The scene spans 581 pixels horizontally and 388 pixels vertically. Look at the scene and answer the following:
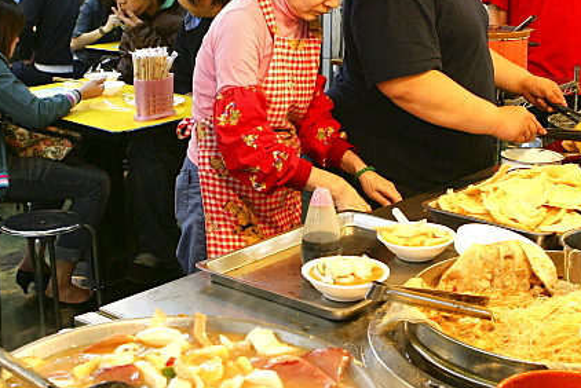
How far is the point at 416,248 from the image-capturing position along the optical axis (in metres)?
1.91

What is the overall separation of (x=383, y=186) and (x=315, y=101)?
0.40m

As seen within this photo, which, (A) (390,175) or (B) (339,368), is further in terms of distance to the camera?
(A) (390,175)

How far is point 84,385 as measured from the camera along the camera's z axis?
135 centimetres

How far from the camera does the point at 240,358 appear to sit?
143 cm

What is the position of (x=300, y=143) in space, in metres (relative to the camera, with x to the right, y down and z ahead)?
(0.03, -0.16, 2.74)

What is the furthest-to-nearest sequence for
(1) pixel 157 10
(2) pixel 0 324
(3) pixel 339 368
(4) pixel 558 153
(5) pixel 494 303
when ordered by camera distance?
(1) pixel 157 10
(2) pixel 0 324
(4) pixel 558 153
(5) pixel 494 303
(3) pixel 339 368

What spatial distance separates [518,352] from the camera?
143 centimetres

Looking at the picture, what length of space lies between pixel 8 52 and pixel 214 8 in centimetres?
104

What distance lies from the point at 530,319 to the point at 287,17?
1417mm

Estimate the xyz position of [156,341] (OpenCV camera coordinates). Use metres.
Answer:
(-0.22, 0.24, 1.47)

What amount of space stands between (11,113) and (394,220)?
2648 mm

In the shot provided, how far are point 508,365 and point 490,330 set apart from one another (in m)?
0.15

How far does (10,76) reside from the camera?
4209mm

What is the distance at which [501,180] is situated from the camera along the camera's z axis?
7.76 feet

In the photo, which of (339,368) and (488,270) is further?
(488,270)

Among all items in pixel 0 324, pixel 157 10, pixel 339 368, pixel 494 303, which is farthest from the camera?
pixel 157 10

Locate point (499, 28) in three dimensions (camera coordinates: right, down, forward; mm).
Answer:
(885, -706, 3776)

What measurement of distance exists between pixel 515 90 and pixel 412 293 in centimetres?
183

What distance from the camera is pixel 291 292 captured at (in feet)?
5.89

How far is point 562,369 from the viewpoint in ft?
4.23

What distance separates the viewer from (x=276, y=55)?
265cm
